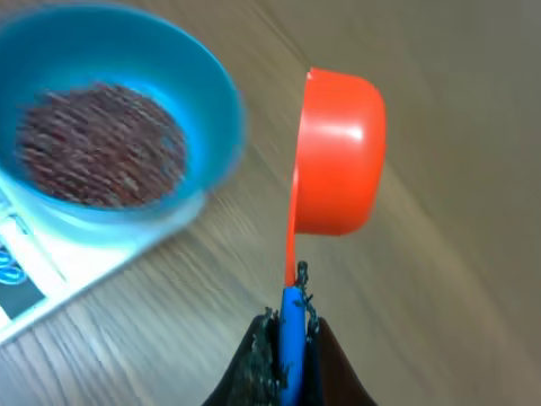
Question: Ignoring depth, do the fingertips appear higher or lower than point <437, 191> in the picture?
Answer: lower

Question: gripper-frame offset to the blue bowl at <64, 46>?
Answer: left by 0.180 metres, up by 0.064 metres, forward by 0.224 metres

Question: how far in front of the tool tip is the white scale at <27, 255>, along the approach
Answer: 0.144 metres

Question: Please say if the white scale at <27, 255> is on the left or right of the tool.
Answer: left

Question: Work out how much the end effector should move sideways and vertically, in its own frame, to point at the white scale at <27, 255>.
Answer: left by 0.194 metres, down by 0.070 metres

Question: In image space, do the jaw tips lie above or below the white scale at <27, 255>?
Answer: below

